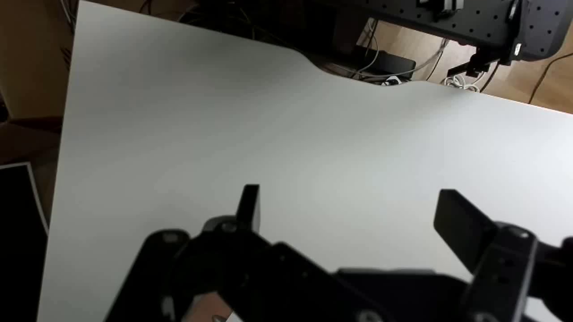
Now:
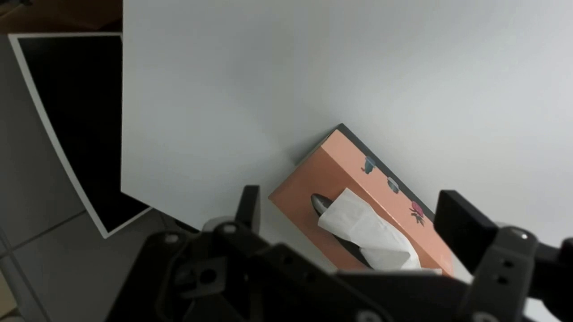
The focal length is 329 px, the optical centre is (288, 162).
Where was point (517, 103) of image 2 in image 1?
[332, 236]
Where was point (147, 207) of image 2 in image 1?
out of view
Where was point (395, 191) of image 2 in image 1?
hidden
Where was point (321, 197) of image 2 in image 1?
[218, 317]
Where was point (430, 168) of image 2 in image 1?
hidden
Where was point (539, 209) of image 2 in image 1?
hidden
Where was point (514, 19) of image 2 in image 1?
[320, 191]
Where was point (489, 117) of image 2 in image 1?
[319, 245]
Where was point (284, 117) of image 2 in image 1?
hidden
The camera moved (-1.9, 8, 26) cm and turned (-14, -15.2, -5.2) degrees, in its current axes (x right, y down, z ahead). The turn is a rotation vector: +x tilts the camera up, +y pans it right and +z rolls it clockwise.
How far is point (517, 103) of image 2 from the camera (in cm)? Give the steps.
Match in image 1: (332, 236)
Lens distortion: small
Without the rotation = (332, 236) rotated by (14, 15.2, 5.2) degrees = (420, 164)
Parallax in x = 420 - 517 = -97 px
Pixels from centre = 420 - 288 = 132 px
Depth = (focal length × move right - pixels from centre × move ahead) / parallax = (329 × (-1.9) - 132 × 26) / (-97) = (-625.1 - 3432) / (-97) = -4057.1 / (-97) = 41.8 cm
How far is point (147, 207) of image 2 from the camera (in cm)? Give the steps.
Match in image 1: out of view, so can't triangulate
Depth by eye ≈ 137.4 cm
